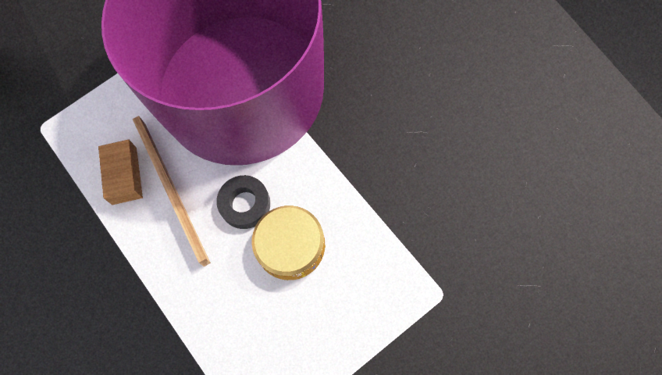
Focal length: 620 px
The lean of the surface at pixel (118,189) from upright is 89 degrees.
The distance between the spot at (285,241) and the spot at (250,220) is 5.7 centimeters.
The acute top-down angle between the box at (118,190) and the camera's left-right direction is 78 degrees.
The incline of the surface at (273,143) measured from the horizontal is 86 degrees.
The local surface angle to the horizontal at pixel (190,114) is 89 degrees.
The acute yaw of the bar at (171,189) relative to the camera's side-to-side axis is 62 degrees.
